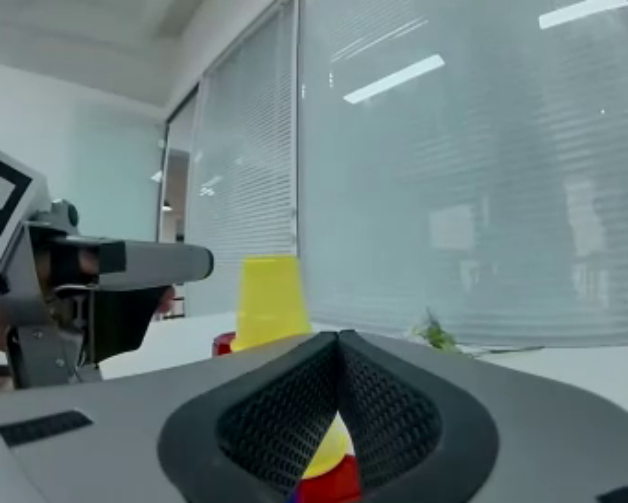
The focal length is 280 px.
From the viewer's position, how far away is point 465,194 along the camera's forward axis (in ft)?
1.88

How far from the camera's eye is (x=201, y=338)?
767 mm

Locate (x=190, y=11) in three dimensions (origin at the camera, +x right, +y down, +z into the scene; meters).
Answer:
(-1.369, -2.374, 2.122)

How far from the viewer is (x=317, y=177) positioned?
3.012 feet

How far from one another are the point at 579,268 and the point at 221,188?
1.49 m

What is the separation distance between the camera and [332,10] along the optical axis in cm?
84.9

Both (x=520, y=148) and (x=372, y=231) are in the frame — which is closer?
(x=520, y=148)

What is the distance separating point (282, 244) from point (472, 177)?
27.52 inches

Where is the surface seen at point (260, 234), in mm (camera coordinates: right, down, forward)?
(-222, -66, 1160)

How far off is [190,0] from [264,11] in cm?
165.5

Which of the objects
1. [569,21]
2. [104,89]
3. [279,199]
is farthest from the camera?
[104,89]

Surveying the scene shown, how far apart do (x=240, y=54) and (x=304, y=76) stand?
0.78 m

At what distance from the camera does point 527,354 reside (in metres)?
0.45

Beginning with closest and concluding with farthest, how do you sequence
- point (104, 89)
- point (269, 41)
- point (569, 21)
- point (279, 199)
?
point (569, 21) → point (279, 199) → point (269, 41) → point (104, 89)

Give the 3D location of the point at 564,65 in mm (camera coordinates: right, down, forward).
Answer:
(536, -375, 368)

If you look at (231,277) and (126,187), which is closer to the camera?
(231,277)

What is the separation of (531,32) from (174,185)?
268.1 centimetres

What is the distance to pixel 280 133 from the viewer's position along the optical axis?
1.07m

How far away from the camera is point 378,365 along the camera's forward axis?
0.283 feet

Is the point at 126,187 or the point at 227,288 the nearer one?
the point at 227,288

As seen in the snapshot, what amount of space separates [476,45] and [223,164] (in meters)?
1.30

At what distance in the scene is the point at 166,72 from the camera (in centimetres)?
242.3

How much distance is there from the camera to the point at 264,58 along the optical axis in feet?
3.93
